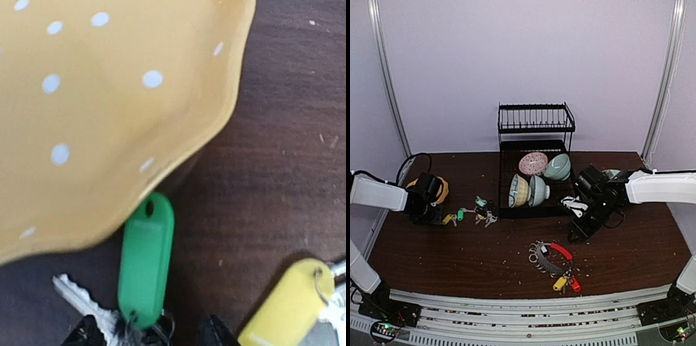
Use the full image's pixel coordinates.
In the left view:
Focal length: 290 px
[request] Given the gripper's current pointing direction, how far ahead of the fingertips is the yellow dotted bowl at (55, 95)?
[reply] 1.8 inches
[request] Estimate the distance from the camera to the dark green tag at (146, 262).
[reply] 3.9 inches
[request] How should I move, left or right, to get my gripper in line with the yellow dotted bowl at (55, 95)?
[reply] Left
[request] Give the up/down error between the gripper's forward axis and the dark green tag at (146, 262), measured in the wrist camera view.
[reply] 0.8 inches up
